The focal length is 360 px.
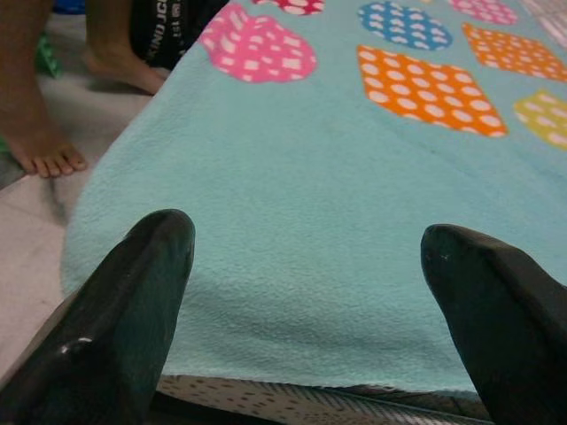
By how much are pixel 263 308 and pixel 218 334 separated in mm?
26

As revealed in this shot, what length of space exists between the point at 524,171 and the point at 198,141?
266 millimetres

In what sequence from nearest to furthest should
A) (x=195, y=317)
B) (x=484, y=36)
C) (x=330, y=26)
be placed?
(x=195, y=317)
(x=330, y=26)
(x=484, y=36)

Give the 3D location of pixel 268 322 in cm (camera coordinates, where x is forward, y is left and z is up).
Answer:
(18.5, 1.0, -5.7)

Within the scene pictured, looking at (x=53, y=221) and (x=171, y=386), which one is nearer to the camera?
(x=171, y=386)

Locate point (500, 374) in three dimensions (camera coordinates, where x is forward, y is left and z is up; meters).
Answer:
(0.069, -0.041, -0.031)

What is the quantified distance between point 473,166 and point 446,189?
0.156 feet

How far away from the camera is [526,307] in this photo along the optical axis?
62 millimetres

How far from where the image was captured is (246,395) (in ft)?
0.846

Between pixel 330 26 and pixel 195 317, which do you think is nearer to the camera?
pixel 195 317

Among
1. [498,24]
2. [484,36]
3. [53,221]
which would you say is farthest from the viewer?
[53,221]

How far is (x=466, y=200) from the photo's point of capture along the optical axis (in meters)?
0.262

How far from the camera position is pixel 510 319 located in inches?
2.59

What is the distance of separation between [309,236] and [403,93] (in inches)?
8.54

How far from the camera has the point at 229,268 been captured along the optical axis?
18.8cm

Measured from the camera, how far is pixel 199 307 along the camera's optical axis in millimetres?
181

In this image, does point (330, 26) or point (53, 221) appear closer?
point (330, 26)

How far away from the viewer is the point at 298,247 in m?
0.205

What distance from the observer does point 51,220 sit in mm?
691

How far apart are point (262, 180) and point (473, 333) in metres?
0.171

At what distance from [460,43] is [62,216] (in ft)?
2.441

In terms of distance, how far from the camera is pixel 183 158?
22.9 cm

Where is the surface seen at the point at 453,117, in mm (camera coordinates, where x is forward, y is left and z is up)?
(339, -155, 88)
